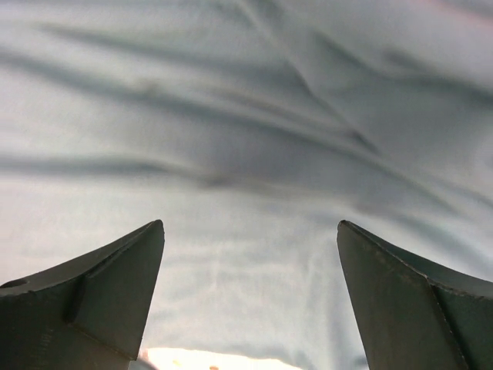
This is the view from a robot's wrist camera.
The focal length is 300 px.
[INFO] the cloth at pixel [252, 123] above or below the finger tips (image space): above
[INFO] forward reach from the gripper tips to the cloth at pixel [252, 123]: 4 centimetres
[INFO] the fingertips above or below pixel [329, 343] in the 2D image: above
